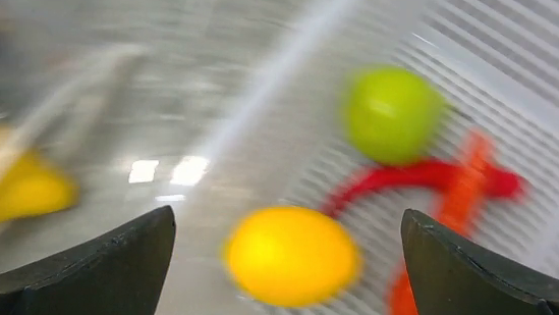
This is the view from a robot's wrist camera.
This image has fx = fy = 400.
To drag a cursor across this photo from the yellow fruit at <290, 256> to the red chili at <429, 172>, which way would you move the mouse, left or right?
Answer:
Right
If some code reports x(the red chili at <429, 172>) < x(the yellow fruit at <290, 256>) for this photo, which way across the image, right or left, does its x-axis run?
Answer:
Left
